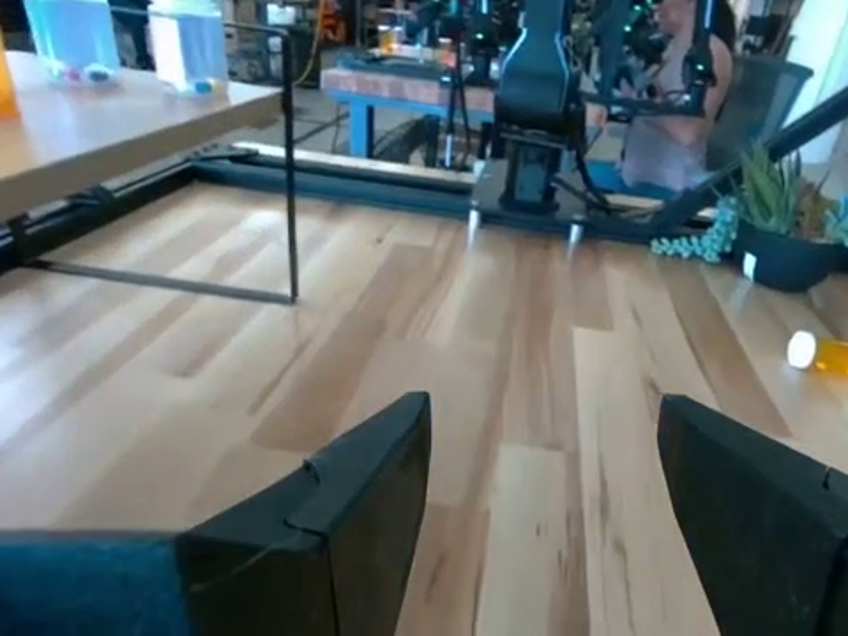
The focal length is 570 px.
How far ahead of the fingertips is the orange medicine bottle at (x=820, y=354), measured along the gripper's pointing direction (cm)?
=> Roughly 29.0 cm.
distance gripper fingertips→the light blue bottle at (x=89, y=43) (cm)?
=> Roughly 32.7 cm.
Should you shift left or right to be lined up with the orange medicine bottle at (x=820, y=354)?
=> From what I can see, right.
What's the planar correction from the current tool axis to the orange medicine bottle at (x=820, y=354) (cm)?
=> It's 22.2 cm to the right and 10.9 cm down in the gripper's frame.
